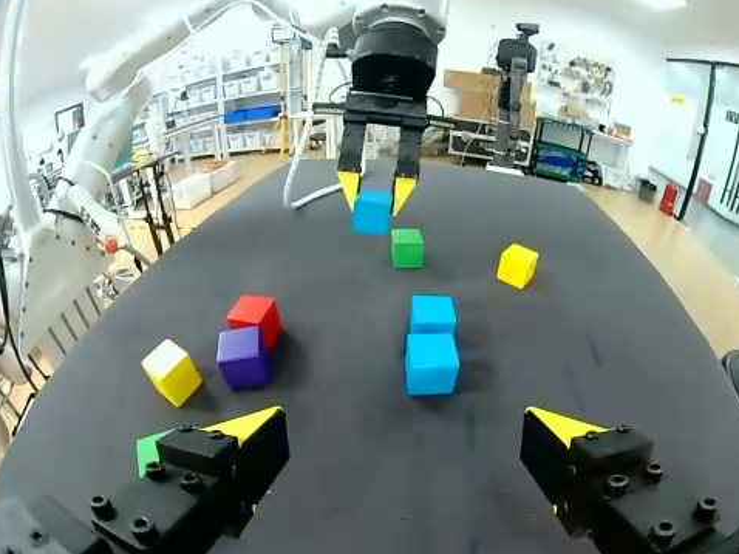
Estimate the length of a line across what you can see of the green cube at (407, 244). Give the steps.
Actual size ≈ 4.2 cm
Edge pixels: (407, 228), (407, 268)
Apparent size = 268 − 228 = 40 px
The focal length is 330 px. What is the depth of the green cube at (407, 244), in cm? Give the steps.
Depth = focal length × actual size ÷ apparent size = 330 × 4.2 ÷ 40 = 34.6 cm
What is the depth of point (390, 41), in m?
0.186
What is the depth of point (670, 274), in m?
2.022
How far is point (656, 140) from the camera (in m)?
3.545
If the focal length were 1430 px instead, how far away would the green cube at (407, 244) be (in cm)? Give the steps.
Depth = focal length × actual size ÷ apparent size = 1430 × 4.2 ÷ 40 = 150.2 cm
